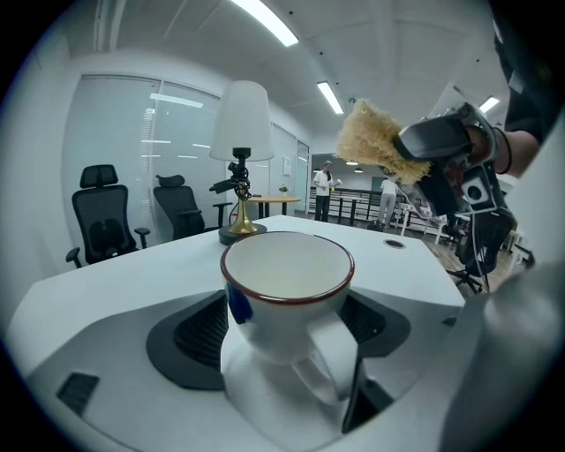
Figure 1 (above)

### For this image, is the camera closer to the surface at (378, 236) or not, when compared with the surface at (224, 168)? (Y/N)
Y.

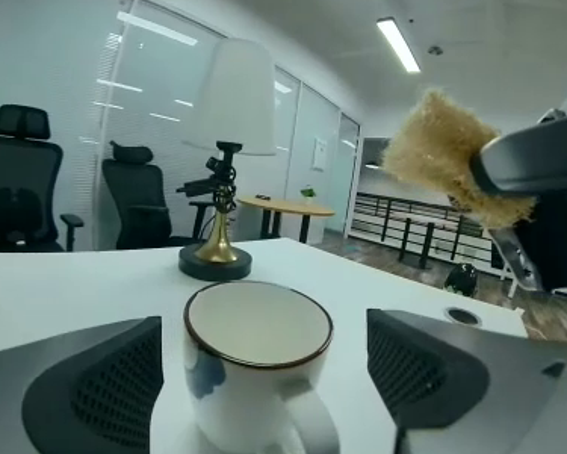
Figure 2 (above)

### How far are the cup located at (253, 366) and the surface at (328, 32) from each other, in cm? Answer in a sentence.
Between the cup located at (253, 366) and the surface at (328, 32), the distance is 436 centimeters.

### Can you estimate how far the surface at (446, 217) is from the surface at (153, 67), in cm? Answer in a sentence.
The 3D distance between the surface at (153, 67) and the surface at (446, 217) comes to 500 centimeters.

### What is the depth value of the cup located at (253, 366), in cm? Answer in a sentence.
The distance between the camera and the cup located at (253, 366) comes out to 8 centimeters.

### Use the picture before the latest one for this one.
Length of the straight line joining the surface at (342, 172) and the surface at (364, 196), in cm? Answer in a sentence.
In the real scene, the surface at (342, 172) and the surface at (364, 196) are separated by 151 centimeters, point to point.

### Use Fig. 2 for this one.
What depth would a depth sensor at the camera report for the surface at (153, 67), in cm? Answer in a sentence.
From where the picture was taken, the surface at (153, 67) is about 148 centimeters away.

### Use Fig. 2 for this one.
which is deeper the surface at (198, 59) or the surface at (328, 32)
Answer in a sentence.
As for the surface at (198, 59) and the surface at (328, 32), the farther away is the surface at (328, 32).

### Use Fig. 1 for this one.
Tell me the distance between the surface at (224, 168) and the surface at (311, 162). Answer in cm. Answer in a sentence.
Between the surface at (224, 168) and the surface at (311, 162), the distance is 331 centimeters.

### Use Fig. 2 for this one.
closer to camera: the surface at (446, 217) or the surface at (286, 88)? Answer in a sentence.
The surface at (446, 217) and the surface at (286, 88) differ in depth, and the closer of them is the surface at (286, 88).

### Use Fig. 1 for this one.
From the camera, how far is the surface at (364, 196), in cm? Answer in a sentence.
The surface at (364, 196) has a depth from the camera of 409 centimeters.

